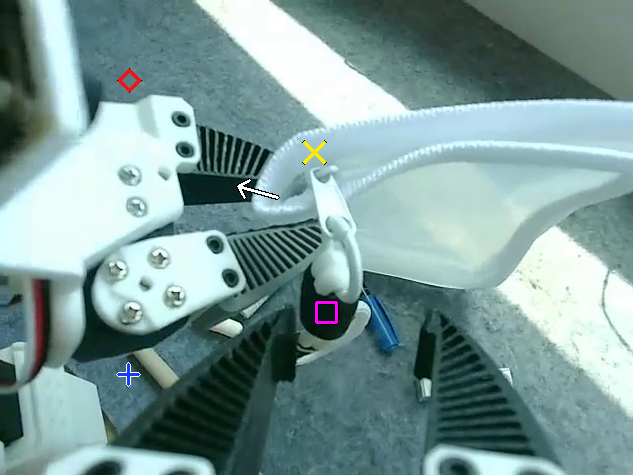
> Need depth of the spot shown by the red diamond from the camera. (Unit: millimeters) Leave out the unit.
420
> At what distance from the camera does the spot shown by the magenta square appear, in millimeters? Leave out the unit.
152
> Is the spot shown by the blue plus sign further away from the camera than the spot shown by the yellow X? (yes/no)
yes
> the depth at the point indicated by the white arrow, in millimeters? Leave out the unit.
176
